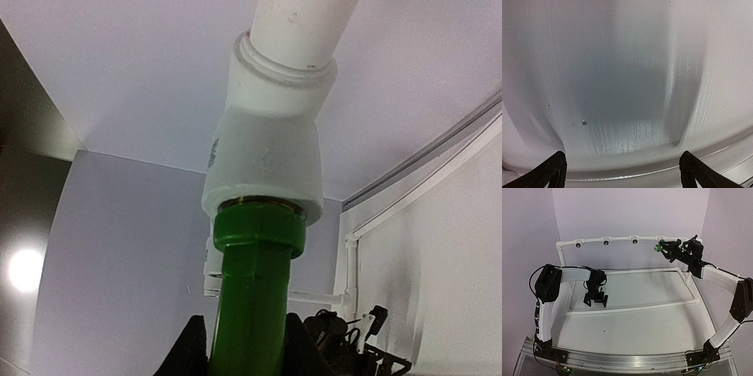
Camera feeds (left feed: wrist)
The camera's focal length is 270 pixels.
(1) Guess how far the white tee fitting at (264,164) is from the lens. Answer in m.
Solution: 0.074 metres
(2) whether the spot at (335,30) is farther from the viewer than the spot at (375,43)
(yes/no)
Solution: No
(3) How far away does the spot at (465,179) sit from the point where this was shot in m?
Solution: 0.357 metres
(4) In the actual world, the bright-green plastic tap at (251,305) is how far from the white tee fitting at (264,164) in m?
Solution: 0.038 metres
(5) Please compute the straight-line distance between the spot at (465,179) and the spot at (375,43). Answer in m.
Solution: 0.276 metres
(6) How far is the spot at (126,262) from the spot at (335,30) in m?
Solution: 0.860 metres
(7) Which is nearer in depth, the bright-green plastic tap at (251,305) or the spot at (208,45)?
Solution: The bright-green plastic tap at (251,305)
